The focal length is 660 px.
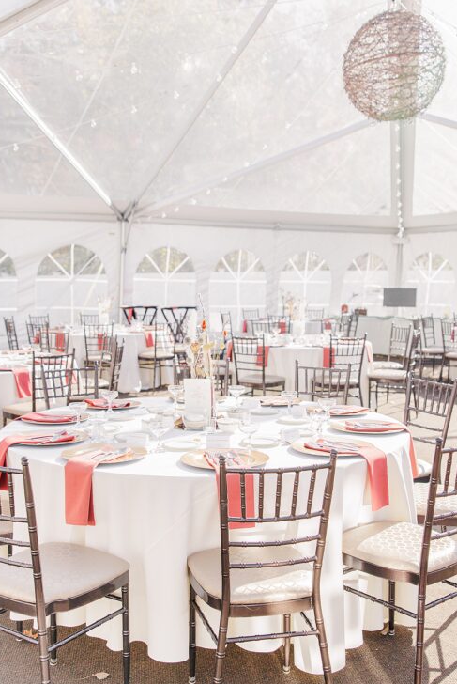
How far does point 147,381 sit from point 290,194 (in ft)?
19.3

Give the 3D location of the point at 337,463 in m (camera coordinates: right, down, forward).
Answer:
(0.47, 0.52, 2.83)

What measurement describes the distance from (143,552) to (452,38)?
10457 millimetres

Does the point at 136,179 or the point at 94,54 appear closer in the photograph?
the point at 94,54

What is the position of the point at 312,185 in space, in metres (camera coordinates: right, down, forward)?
(1.74, -3.22, 13.92)

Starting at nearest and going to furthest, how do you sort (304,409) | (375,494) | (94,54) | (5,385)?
(375,494), (304,409), (5,385), (94,54)

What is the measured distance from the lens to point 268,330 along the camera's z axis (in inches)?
450

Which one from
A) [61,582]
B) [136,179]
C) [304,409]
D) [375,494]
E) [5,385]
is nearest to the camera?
[61,582]

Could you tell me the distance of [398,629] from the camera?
3229 mm

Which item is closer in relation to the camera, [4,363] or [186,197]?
[4,363]

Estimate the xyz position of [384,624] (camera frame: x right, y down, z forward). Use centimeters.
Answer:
(76, 138, 320)

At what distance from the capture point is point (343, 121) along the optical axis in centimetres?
1247

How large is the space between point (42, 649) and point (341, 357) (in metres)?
5.95

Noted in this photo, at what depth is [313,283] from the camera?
54.4 feet

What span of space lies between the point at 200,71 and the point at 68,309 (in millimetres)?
5936

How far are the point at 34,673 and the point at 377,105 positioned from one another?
213 inches

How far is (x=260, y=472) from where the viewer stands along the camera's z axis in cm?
230

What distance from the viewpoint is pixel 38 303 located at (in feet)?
44.5

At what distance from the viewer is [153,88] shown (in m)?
9.99

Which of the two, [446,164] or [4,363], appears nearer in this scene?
[4,363]

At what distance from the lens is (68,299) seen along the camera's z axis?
45.6ft

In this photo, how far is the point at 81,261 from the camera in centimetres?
1392

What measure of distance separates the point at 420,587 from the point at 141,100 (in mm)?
9077
